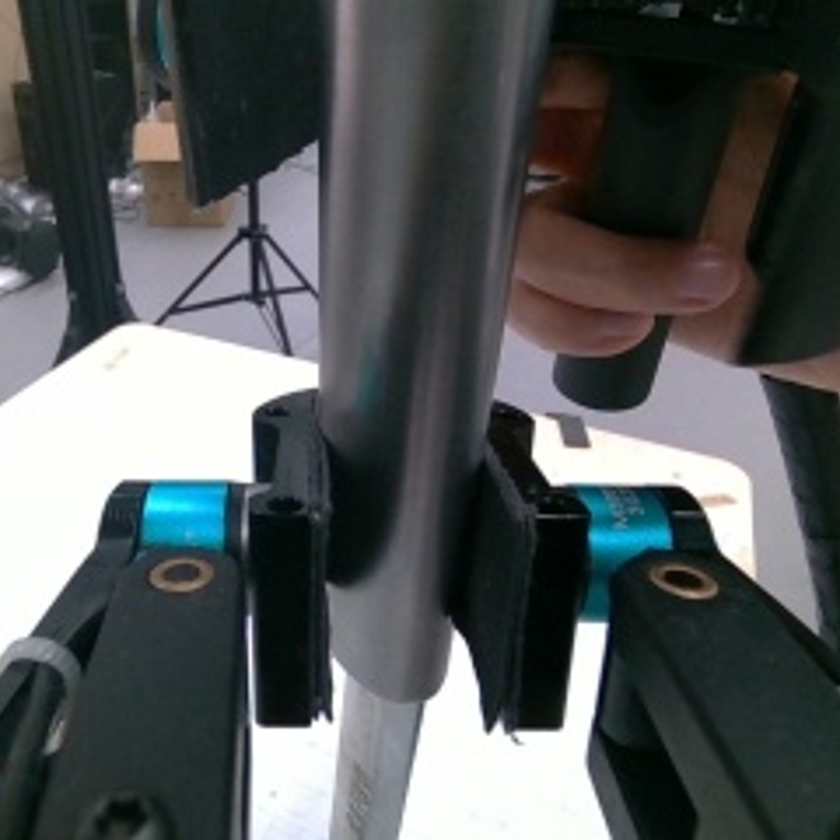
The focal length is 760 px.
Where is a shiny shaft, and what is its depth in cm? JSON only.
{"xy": [439, 61], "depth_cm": 5.8}
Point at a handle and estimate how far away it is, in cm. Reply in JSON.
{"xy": [670, 113], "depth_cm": 13.9}
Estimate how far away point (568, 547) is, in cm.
7.2
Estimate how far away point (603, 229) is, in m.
0.153
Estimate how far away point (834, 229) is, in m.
0.112
